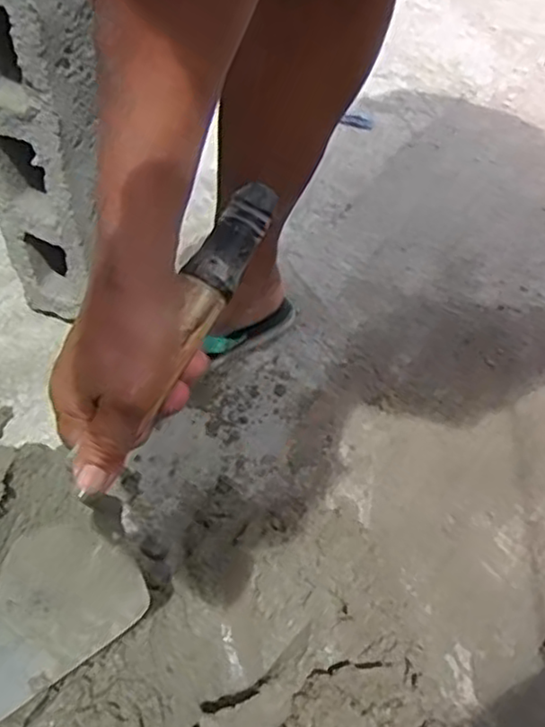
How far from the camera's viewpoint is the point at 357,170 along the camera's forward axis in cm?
100.5

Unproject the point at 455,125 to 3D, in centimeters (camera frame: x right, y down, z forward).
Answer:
(27.4, -35.8, 109.0)

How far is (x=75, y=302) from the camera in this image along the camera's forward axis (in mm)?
755

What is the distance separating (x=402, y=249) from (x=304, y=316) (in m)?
0.175

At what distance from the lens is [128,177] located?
1.148ft

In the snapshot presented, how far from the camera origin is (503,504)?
687mm

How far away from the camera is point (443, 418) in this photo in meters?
0.749

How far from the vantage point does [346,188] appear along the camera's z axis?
976 millimetres

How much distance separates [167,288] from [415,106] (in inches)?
33.35

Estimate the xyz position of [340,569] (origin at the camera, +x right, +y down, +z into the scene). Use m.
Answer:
(0.055, 0.169, 0.584)

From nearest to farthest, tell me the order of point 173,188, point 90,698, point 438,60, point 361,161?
point 173,188 < point 90,698 < point 361,161 < point 438,60

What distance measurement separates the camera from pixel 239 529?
1.995 feet

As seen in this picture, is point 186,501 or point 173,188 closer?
point 173,188

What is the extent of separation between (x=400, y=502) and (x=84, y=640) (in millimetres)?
372

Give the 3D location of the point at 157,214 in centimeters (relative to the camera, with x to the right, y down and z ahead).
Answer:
(-5.9, -7.6, 36.2)

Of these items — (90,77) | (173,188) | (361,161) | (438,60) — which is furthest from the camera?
(438,60)

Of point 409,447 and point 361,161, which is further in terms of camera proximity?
point 361,161

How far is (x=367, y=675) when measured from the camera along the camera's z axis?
1.710ft

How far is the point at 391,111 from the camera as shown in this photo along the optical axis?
3.580 feet

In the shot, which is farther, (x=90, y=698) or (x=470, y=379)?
(x=470, y=379)

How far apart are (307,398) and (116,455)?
1.279 feet

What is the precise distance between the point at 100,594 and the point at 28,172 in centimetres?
38.8

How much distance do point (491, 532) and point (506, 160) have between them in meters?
0.605
